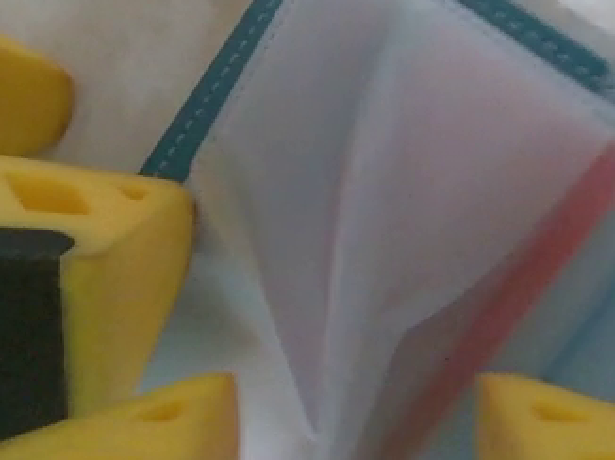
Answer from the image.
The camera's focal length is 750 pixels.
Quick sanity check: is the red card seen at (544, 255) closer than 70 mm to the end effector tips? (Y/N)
Y
